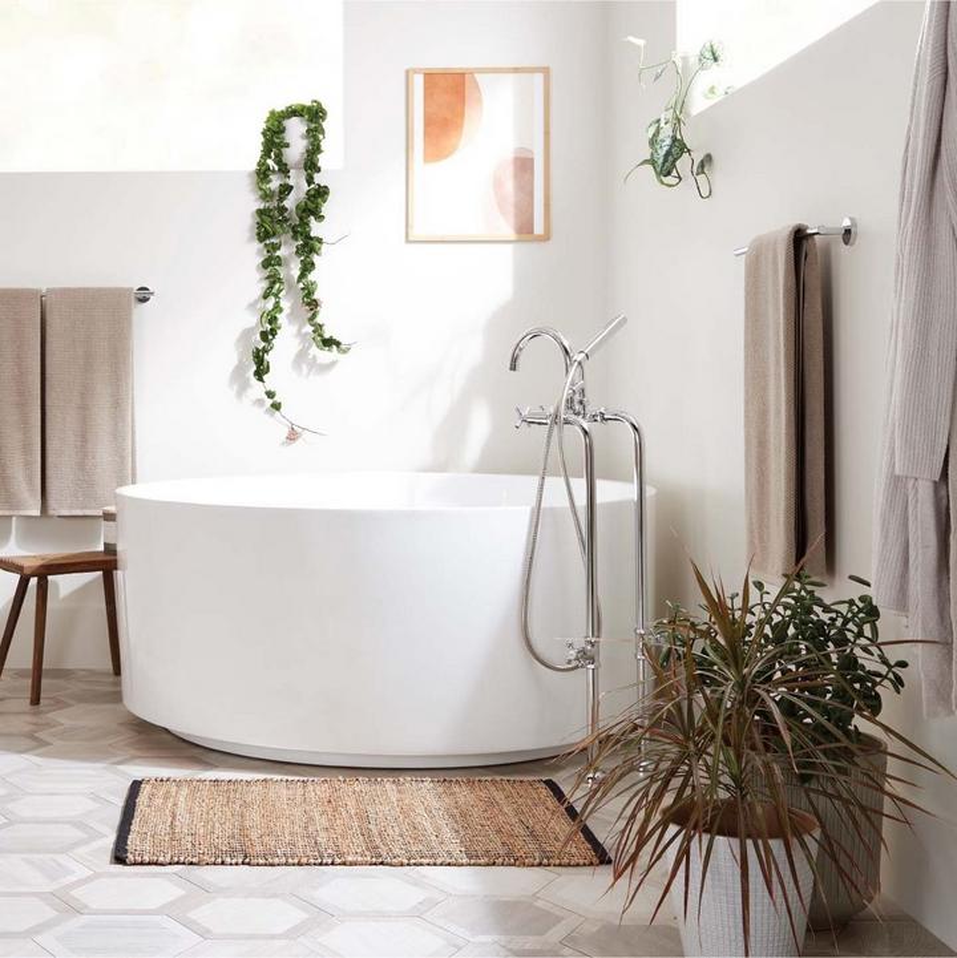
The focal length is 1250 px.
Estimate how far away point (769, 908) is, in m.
1.832
